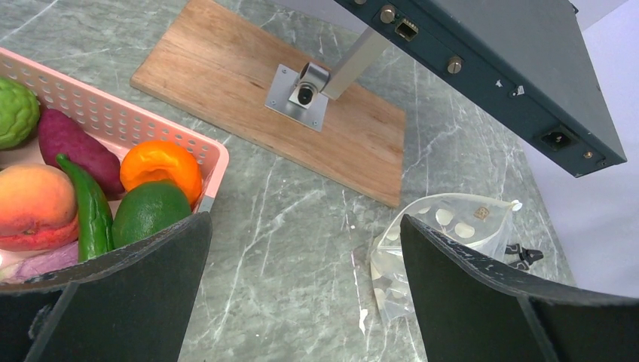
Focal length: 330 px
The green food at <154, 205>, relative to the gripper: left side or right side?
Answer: left
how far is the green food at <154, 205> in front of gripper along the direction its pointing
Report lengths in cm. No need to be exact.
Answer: ~8 centimeters
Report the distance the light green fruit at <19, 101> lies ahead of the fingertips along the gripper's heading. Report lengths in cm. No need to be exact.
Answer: ~17 centimeters
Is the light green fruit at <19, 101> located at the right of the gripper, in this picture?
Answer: no
